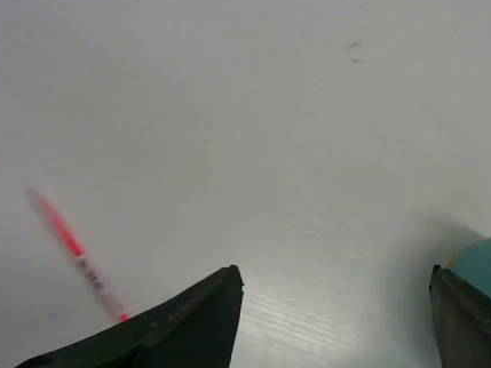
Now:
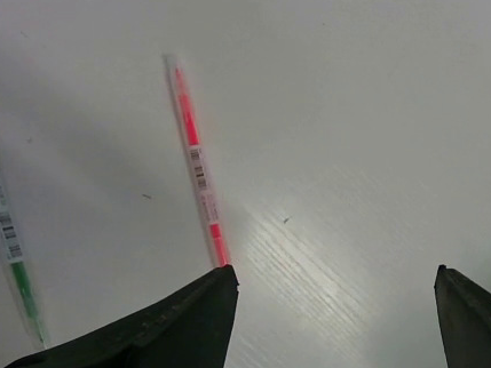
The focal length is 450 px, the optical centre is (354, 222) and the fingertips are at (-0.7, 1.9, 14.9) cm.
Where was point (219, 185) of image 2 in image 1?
[117, 281]
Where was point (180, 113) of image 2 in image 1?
[57, 234]
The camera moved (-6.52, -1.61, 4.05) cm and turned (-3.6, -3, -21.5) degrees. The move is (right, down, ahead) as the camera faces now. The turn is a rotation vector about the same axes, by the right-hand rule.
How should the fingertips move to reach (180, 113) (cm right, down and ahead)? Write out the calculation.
In image 1: (57, 234)
Lens distortion: small
With the camera's turn undone = (57, 234) rotated by (3.6, 3, 21.5) degrees = (108, 104)
Shift in x = 108 - 180 = -72 px
Pixels from centre = 108 - 354 = -246 px
Depth = (focal length * move right - pixels from centre * move ahead) / shift = (450 * (-6.52) - (-246) * 4.05) / (-72) = (-2934 - (-996.3)) / (-72) = -1937.7 / (-72) = 26.9 cm
Right of the camera = (x - centre x) * depth / focal length = (180 - 354) * 26.9 / 450 = -10.4 cm
Down from the camera = (y - centre y) * depth / focal length = (113 - 222) * 26.9 / 450 = -6.5 cm
From the fingertips = (right, down, depth) - fingertips = (-10.4, -6.5, 26.9) - (-0.7, 1.9, 14.9) = (-9.7, -8.4, 12.0) cm
Would closing now pinch that exact spot? no
